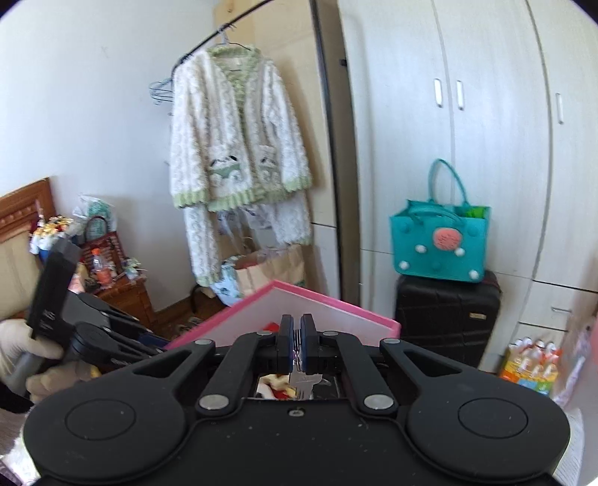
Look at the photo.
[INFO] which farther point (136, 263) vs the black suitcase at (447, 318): point (136, 263)
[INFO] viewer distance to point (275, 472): 3.8 centimetres
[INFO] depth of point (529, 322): 77.7 centimetres
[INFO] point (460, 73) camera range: 61.6 centimetres
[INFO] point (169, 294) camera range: 154.9 centimetres
